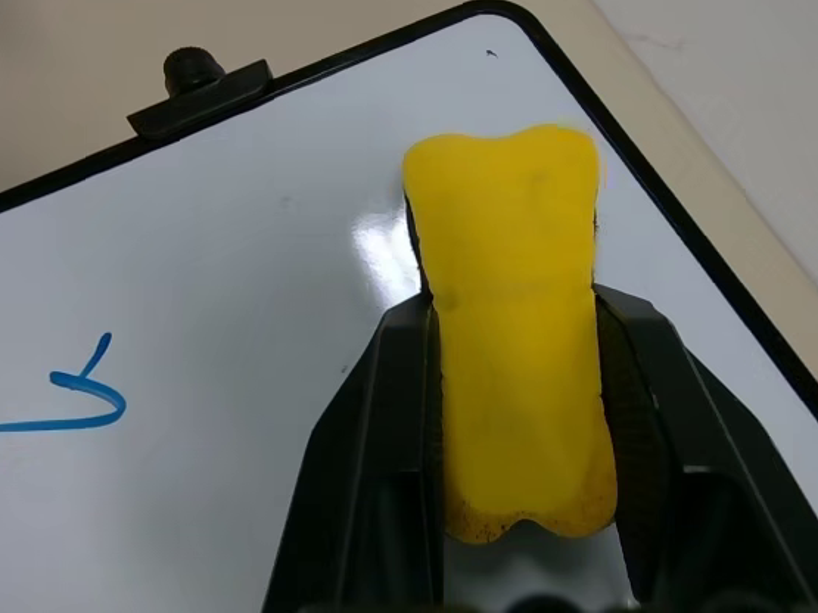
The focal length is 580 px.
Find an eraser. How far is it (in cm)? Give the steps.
Position in the image: (516, 332)
Opposite edges: (498, 137), (522, 519)
Apparent span = sqrt((522 - 498)**2 + (519 - 137)**2) = 383 px
Actual span ~ 6.3 cm
Depth = focal length * actual span / apparent span = 580 * 6.3 / 383 = 9.5 cm
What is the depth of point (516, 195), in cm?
10.0
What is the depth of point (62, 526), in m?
0.103
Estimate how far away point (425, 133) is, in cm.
12.8
